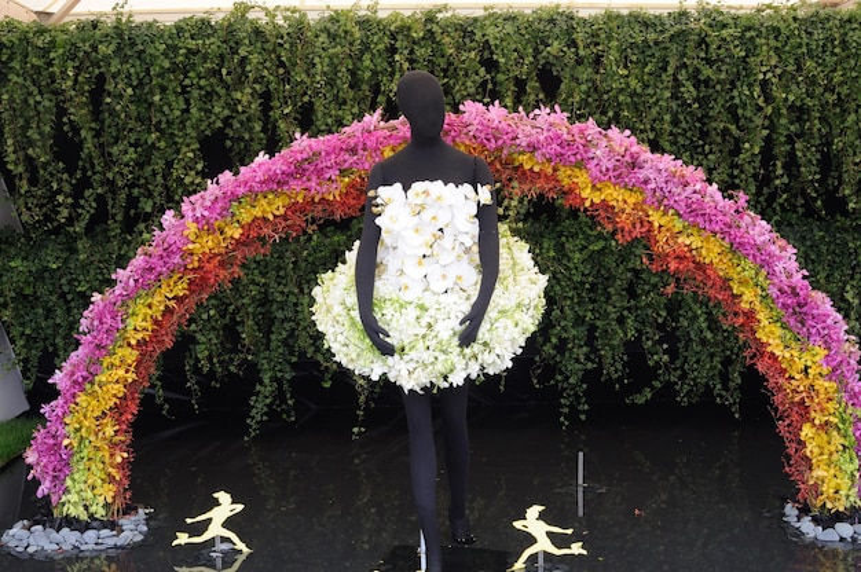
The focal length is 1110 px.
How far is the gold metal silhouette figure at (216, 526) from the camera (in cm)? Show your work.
Opposite edges: (171, 545), (247, 545)
Actual size ≈ 31.9 cm
Size in the image = 247 − 171 = 76 px
Depth = focal length × actual size / size in the image = 1110 × 31.9 / 76 = 465.9 cm
